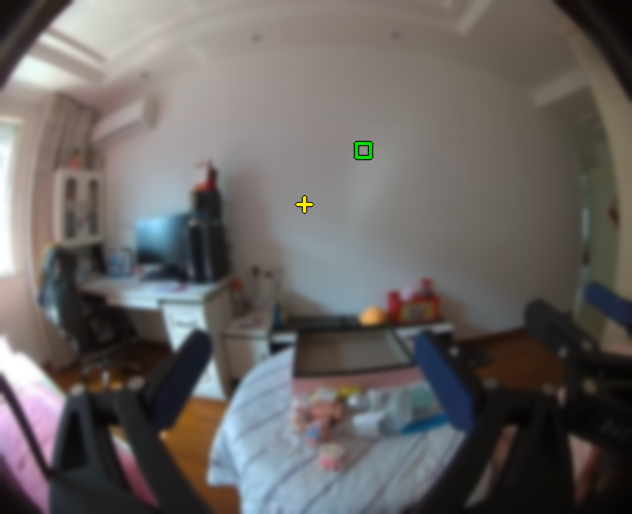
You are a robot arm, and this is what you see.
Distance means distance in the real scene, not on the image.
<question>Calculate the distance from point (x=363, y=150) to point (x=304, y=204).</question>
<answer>0.58 m</answer>
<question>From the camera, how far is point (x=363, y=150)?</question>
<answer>1.59 m</answer>
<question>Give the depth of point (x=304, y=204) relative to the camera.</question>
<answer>1.66 m</answer>
